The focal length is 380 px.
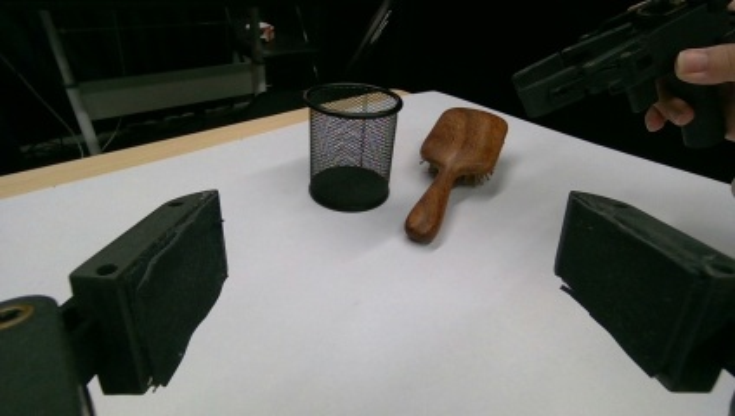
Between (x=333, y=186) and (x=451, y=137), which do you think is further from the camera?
(x=451, y=137)

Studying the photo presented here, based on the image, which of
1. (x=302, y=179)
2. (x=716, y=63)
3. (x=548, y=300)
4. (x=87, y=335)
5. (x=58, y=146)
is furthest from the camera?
(x=58, y=146)

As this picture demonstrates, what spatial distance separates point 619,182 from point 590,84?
25.1 centimetres

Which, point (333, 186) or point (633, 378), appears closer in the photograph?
point (633, 378)

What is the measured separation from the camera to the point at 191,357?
226 millimetres

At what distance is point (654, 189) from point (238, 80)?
1.719 meters

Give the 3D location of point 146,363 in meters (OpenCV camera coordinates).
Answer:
(-0.040, 0.028, 0.068)

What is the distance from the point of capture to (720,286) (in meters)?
0.062

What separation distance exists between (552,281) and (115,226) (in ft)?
1.213

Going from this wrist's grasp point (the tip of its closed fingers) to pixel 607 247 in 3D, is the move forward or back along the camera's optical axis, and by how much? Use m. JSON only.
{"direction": "back", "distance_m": 0.030}

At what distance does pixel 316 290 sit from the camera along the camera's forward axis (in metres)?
0.279

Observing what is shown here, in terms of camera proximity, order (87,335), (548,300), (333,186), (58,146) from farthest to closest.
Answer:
(58,146) > (333,186) > (548,300) > (87,335)

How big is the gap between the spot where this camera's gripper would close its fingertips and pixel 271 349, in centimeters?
16.6

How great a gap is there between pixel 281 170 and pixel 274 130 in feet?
0.371

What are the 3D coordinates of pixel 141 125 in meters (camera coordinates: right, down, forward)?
(-1.138, -0.415, 1.883)

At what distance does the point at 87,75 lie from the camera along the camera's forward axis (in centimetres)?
159.0

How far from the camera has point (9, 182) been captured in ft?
1.306

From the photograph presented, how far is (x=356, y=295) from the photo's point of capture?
0.909 feet

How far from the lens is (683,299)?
0.066m

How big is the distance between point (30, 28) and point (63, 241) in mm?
1645

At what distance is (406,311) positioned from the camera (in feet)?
0.879

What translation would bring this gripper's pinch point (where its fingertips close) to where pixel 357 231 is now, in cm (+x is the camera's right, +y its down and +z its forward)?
(-1.8, 1.9, 23.0)

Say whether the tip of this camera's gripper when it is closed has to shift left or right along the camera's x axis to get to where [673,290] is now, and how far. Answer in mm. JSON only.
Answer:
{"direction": "right", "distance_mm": 46}

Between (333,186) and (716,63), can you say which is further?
(333,186)

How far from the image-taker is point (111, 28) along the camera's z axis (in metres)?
1.551

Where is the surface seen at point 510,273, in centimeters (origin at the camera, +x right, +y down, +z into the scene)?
(11.7, 5.3, 30.8)

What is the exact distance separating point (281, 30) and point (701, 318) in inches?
103.19
